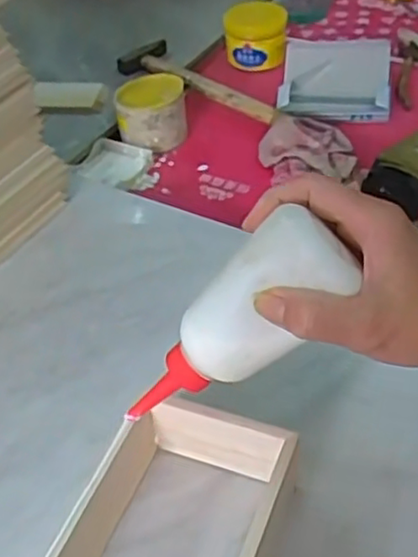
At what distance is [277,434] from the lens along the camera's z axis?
1.254 feet

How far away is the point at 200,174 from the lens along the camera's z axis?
0.709 meters

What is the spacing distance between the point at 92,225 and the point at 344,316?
35.8 cm

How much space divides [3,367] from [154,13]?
641mm

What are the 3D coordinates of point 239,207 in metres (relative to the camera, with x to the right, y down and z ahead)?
(0.030, -0.071, 0.654)

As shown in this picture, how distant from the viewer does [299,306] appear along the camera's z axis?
0.326m

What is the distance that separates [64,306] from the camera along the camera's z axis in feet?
1.796

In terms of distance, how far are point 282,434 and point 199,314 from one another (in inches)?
3.48

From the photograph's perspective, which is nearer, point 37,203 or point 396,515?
point 396,515

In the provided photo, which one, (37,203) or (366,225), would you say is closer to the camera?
(366,225)

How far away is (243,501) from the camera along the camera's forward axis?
0.420 m

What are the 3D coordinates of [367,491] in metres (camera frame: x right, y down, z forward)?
(0.100, 0.134, 0.417)

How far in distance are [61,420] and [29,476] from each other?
47 mm

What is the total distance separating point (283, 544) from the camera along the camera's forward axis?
39.7 centimetres

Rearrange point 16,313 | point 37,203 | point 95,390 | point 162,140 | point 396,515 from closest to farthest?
point 396,515, point 95,390, point 16,313, point 37,203, point 162,140

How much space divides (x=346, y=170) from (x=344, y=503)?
34.5cm

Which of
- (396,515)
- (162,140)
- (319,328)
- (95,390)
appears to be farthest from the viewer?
(162,140)

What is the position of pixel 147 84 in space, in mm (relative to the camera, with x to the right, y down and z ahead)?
(-68, -213, 723)

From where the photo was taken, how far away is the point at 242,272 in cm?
34.1

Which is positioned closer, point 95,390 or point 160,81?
point 95,390

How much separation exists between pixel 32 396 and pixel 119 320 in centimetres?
9.1

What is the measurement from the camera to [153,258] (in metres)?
0.583

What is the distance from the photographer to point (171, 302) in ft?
1.779
